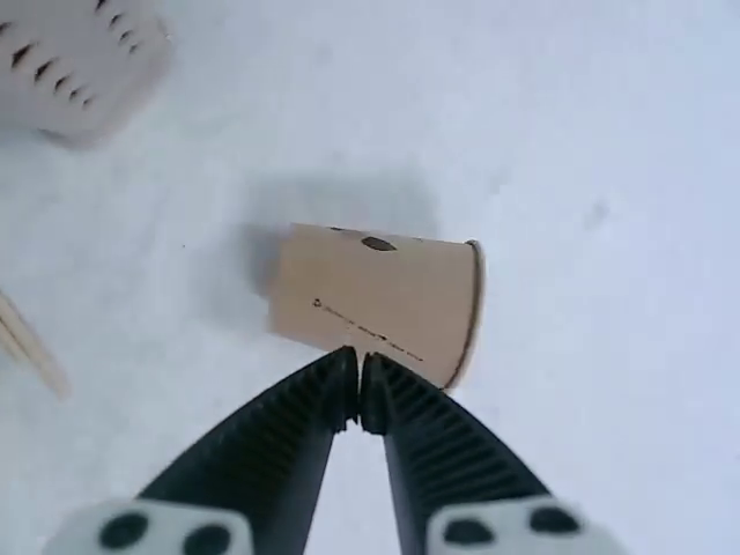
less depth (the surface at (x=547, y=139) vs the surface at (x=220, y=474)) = the surface at (x=220, y=474)
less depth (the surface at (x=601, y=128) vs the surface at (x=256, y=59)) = the surface at (x=256, y=59)
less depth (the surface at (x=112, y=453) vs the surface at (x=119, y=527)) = the surface at (x=119, y=527)
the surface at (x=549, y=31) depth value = 28 cm
